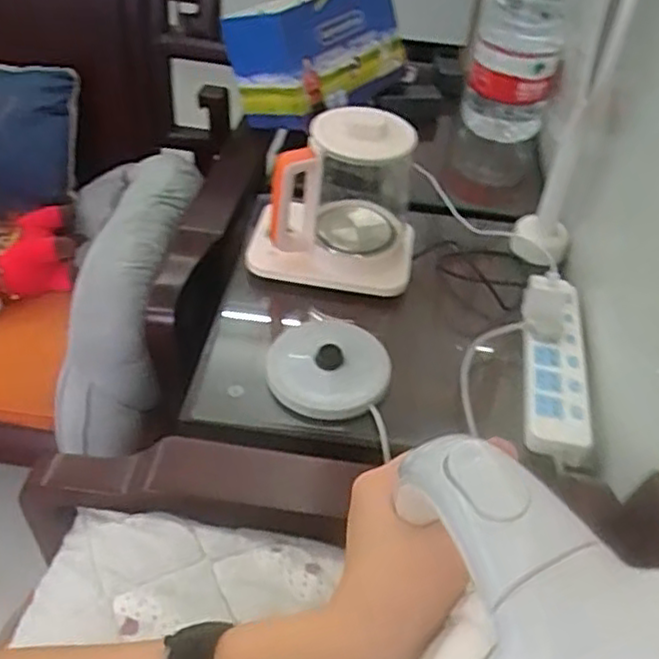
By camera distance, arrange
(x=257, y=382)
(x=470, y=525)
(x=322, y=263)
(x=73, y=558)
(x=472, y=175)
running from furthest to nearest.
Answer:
1. (x=472, y=175)
2. (x=322, y=263)
3. (x=257, y=382)
4. (x=73, y=558)
5. (x=470, y=525)

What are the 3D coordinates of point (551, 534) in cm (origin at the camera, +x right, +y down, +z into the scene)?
(6.5, 6.0, 20.3)

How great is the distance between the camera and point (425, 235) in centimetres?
113.0

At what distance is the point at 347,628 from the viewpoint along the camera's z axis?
0.293 meters

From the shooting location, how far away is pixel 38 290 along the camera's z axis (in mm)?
1268

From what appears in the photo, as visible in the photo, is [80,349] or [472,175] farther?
[472,175]

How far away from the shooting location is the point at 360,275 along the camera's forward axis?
0.969 meters

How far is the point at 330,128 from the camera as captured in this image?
0.882 m

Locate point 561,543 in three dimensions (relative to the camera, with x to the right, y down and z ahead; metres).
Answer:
(0.067, 0.062, 0.201)

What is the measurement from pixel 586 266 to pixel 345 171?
39.4 centimetres

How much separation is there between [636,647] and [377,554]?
13.4 cm

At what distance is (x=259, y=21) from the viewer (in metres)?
1.139

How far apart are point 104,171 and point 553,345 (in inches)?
37.53

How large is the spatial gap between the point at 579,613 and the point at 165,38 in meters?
1.354

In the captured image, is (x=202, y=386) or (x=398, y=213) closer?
(x=202, y=386)

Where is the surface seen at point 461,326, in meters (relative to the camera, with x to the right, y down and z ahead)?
(0.196, -0.005, 1.023)

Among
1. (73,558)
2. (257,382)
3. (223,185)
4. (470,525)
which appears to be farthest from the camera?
(223,185)

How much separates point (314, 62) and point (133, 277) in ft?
1.586

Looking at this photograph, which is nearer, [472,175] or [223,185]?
[223,185]

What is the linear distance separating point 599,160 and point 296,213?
463 millimetres

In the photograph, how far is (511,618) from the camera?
0.195 meters

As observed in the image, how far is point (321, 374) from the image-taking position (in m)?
0.862

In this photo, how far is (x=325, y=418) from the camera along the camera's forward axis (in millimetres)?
833
